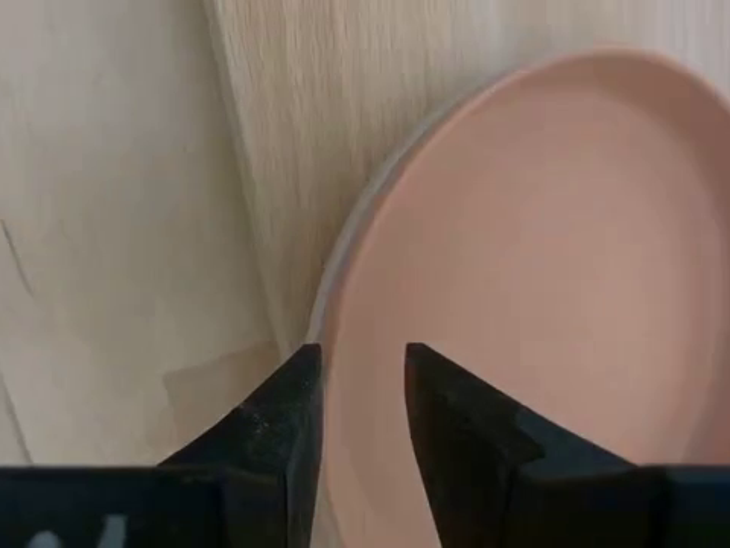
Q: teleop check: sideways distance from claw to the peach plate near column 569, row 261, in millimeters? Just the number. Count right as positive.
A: 80
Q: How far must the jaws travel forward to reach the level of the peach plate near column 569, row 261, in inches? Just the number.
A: 3.0
